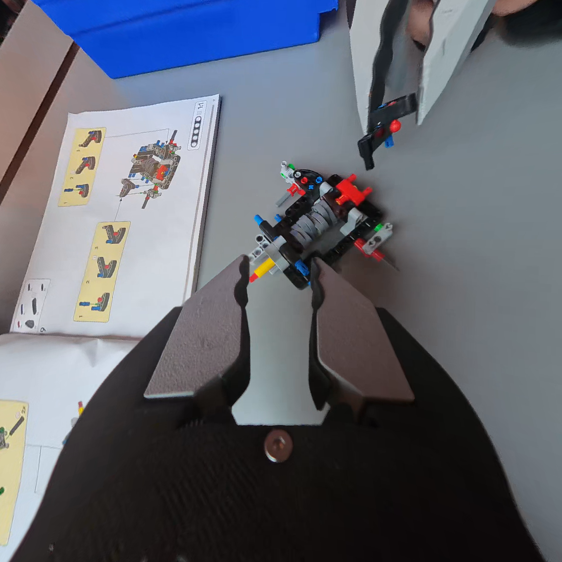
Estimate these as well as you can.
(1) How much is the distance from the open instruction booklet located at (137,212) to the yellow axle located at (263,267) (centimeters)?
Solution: 15.5
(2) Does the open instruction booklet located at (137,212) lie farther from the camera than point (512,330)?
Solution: yes
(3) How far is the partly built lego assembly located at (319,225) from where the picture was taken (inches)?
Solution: 6.7
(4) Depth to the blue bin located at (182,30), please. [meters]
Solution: 0.245
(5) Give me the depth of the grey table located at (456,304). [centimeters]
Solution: 16.7
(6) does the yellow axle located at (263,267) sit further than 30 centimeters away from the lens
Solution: no
